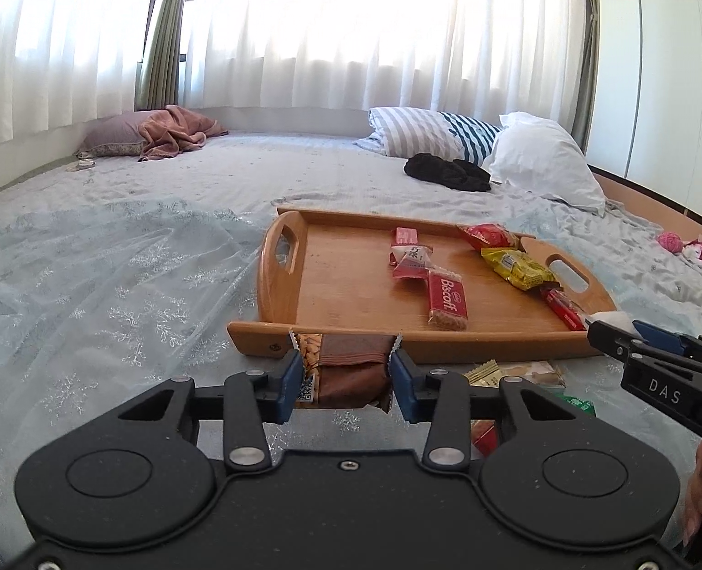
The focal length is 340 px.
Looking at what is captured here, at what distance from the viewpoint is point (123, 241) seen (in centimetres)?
33.3

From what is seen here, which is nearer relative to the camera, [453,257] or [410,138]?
[453,257]

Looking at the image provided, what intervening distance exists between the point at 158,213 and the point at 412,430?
15.42 inches

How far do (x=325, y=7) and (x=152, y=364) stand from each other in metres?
1.764

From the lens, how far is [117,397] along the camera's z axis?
0.538ft

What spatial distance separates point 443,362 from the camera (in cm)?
23.2

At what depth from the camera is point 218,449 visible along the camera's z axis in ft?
0.497

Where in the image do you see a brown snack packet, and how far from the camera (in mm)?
[351, 371], 140 mm

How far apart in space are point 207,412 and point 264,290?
15.6 cm

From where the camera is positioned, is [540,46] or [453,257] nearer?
[453,257]

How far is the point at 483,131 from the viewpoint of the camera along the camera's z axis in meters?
1.318

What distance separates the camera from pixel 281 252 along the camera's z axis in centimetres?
34.2

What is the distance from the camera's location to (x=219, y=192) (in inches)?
21.71

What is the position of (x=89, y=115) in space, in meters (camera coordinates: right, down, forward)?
(-0.987, -0.632, 0.876)

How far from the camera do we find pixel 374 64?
141.8cm

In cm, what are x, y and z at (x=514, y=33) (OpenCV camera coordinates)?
(89.1, -135.3, 130.4)

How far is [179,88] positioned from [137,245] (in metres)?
1.543

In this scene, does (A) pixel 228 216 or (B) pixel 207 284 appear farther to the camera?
(A) pixel 228 216
